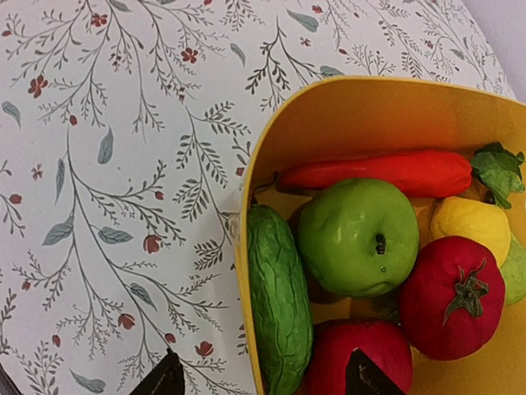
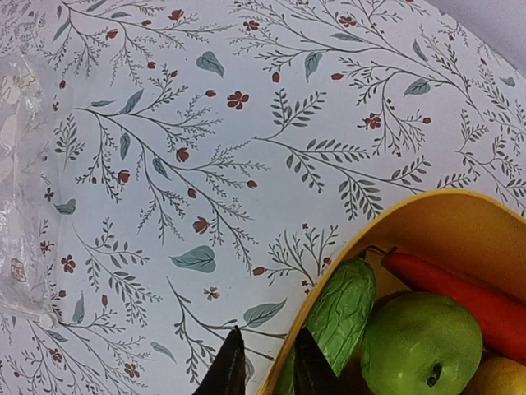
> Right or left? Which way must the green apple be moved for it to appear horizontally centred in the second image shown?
Left.
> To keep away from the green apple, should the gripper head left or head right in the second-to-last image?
Left.
